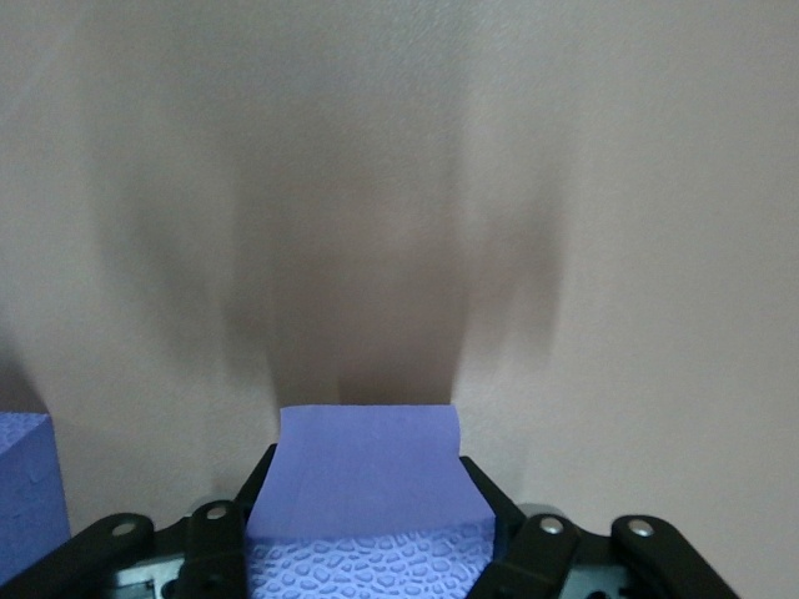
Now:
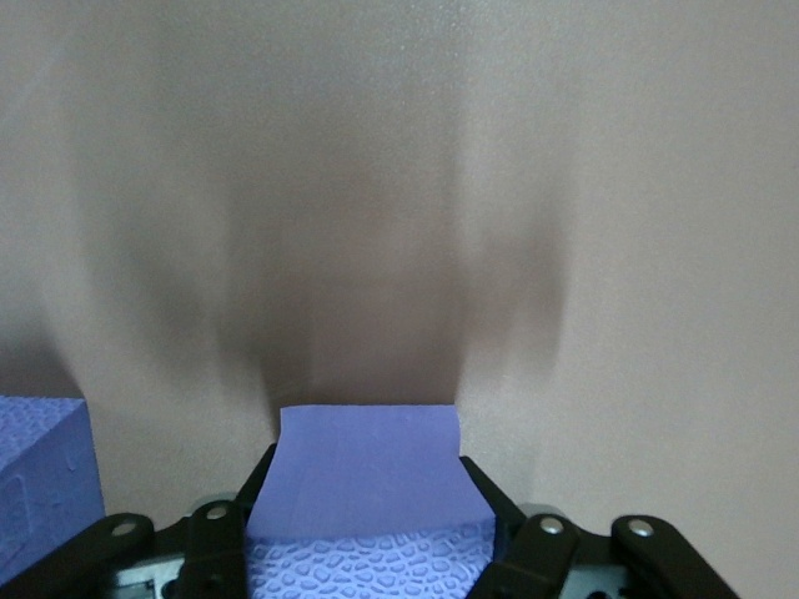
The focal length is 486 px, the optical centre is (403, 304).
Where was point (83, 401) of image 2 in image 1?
[47, 416]
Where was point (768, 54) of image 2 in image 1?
[689, 107]
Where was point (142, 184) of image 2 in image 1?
[106, 214]
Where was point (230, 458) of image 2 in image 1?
[190, 471]
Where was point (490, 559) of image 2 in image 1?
on the gripper
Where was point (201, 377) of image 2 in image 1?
[162, 394]
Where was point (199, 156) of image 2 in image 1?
[159, 190]
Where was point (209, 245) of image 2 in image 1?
[169, 271]
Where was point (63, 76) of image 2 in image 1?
[29, 114]
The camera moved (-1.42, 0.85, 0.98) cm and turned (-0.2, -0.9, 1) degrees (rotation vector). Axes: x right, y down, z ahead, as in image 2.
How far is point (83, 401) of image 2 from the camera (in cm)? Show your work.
Same point in image 1: (47, 416)
Lens distortion: small
Without the rotation = (47, 416) rotated by (0.2, 0.9, -1) degrees = (61, 419)
Shift in x = 61 − 83 = -22 px
Pixels from centre = 61 − 403 = -342 px
Depth = (focal length × move right − pixels from centre × move ahead) ÷ shift = (486 × (-1.42) − (-342) × 0.98) ÷ (-22) = (-690.12 − (-335.16)) ÷ (-22) = -354.96 ÷ (-22) = 16.1 cm
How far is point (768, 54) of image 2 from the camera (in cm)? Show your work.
Same point in image 1: (689, 107)
Lens distortion: small
Without the rotation = (689, 107) rotated by (0.2, 0.9, -1) degrees = (696, 98)
Shift in x = 696 − 768 = -72 px
Pixels from centre = 696 − 403 = 293 px
Depth = (focal length × move right − pixels from centre × move ahead) ÷ shift = (486 × (-1.42) − 293 × 0.98) ÷ (-72) = (-690.12 − 287.14) ÷ (-72) = -977.26 ÷ (-72) = 13.6 cm
